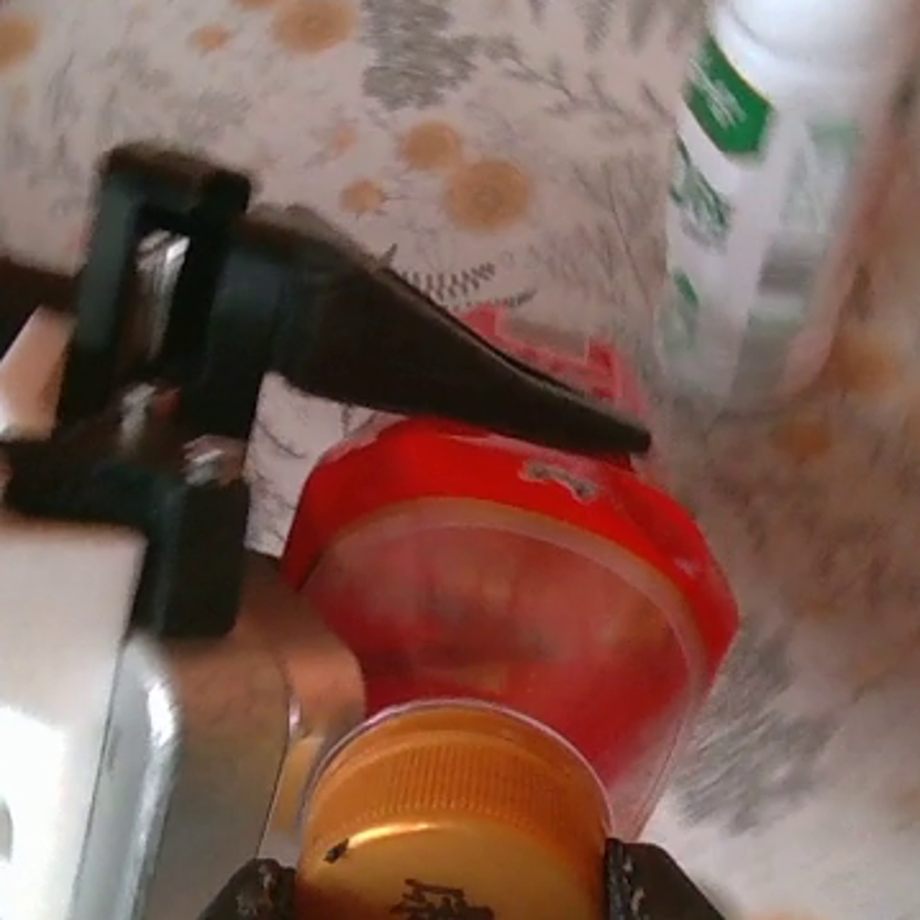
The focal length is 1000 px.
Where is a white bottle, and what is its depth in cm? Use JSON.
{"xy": [780, 180], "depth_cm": 27.0}
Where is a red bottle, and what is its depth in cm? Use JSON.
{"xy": [511, 588], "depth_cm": 12.0}
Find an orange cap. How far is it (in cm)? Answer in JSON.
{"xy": [452, 887], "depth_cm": 8.4}
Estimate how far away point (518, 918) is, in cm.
8.4
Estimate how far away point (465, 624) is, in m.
0.12
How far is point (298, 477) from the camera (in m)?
0.40
